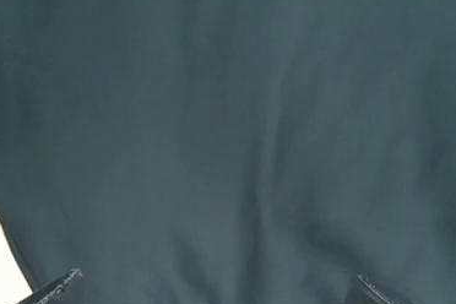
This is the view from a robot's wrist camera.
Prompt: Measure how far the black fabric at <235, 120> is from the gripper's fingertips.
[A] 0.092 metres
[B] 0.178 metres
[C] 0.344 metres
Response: [B]

